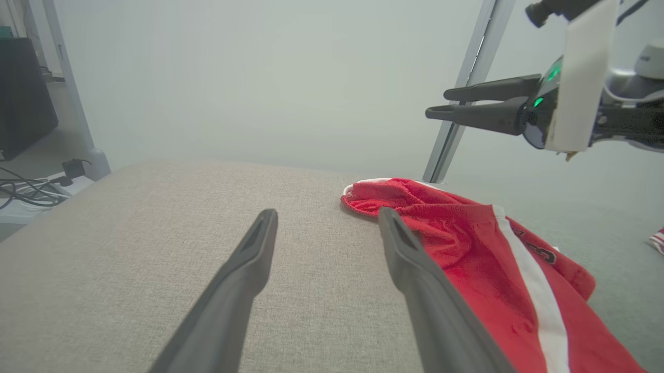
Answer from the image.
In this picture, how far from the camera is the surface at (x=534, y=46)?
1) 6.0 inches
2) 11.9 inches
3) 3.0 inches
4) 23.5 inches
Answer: 4)
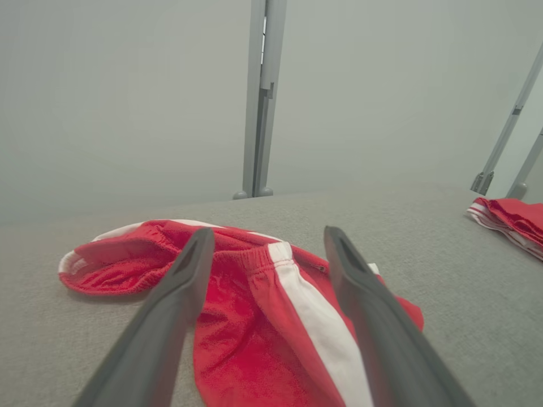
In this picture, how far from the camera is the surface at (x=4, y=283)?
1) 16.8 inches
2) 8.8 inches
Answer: 2)
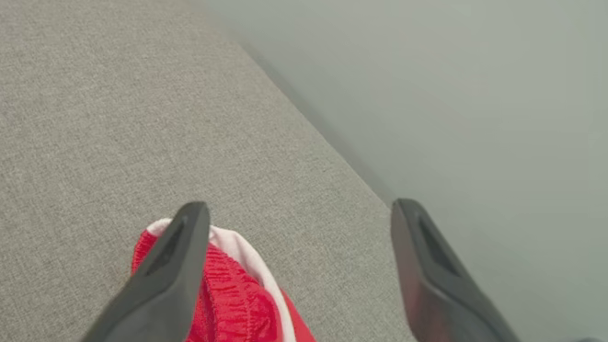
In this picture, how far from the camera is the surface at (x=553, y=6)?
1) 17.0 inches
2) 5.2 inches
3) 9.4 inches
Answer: 1)
